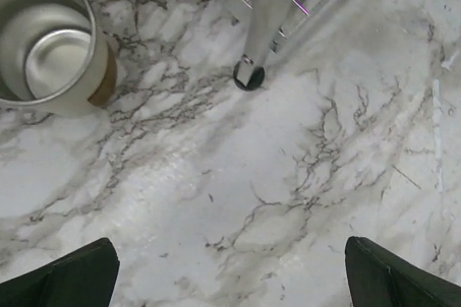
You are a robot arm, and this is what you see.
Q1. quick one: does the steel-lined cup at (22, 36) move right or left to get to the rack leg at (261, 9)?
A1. right

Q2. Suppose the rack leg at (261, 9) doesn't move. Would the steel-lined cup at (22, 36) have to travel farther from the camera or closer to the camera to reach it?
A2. closer

